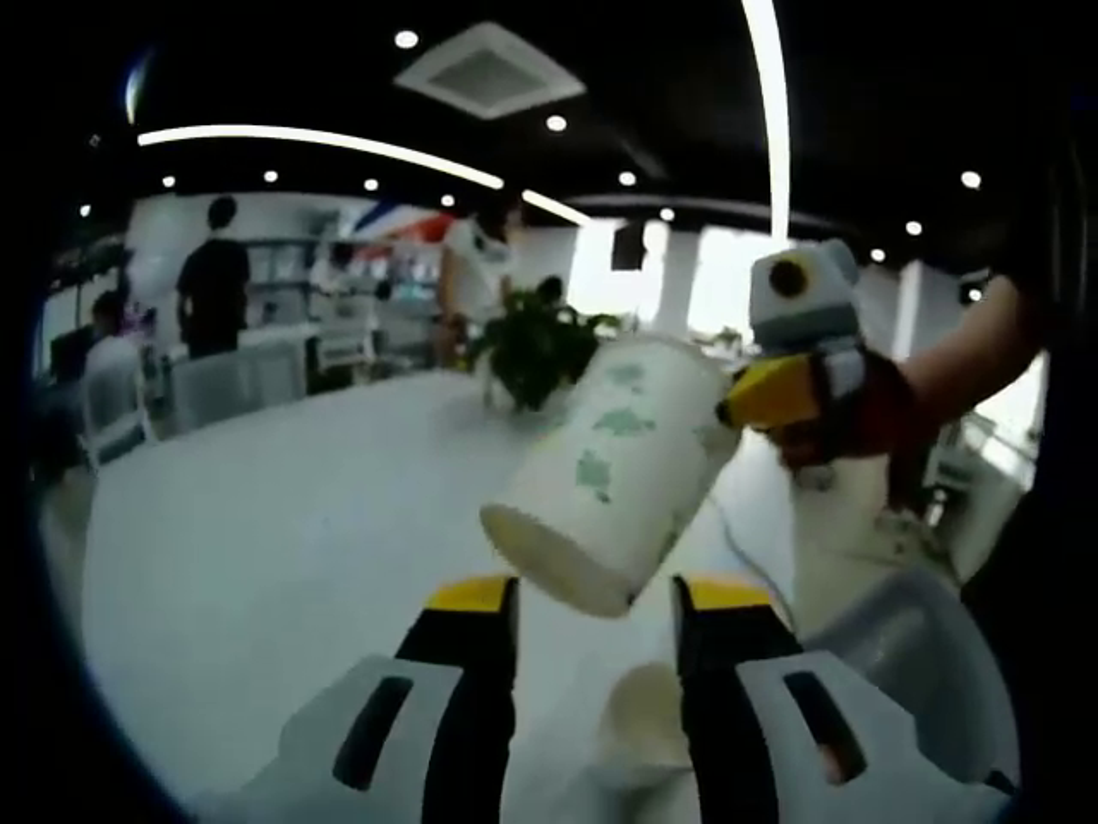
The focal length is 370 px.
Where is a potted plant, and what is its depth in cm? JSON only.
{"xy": [542, 344], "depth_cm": 73.7}
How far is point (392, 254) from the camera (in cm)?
434.4
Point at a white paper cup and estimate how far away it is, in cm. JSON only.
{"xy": [620, 483], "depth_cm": 9.9}
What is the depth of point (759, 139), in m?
2.42
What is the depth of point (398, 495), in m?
0.50
